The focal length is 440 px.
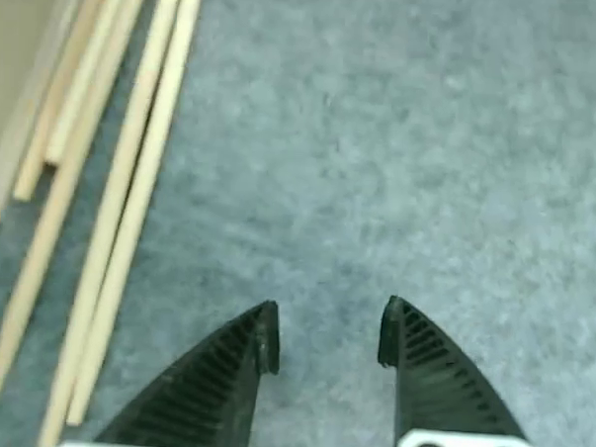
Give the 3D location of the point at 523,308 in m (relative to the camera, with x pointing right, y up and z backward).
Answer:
(0.069, -0.026, -0.134)

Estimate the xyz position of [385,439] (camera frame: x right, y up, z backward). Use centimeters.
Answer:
(2.6, -6.3, -12.8)

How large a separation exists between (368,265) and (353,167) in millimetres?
31

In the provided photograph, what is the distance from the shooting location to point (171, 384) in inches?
3.67

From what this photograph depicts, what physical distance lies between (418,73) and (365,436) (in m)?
0.11

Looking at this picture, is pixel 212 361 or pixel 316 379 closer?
pixel 212 361

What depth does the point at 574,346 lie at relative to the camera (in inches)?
5.24

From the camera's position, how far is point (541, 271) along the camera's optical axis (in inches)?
5.36

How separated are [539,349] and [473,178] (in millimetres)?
56

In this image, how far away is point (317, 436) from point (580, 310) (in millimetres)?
89

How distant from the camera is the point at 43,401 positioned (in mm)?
128

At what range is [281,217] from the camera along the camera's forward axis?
0.448 ft

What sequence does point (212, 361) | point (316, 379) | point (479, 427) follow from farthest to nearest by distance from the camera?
point (316, 379) > point (212, 361) > point (479, 427)

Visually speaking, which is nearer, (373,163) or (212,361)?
(212,361)

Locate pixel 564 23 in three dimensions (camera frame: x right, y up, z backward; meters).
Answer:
(0.090, 0.067, -0.147)

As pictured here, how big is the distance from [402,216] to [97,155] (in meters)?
0.10

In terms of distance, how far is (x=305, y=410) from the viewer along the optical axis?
0.13 m

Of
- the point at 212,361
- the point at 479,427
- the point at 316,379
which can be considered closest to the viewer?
the point at 479,427

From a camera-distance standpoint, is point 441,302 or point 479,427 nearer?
point 479,427

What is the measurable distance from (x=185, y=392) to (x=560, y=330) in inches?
4.39

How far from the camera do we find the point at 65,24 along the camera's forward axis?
0.14m

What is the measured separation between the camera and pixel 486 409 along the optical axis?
84 millimetres

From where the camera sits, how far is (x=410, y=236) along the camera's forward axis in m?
0.14
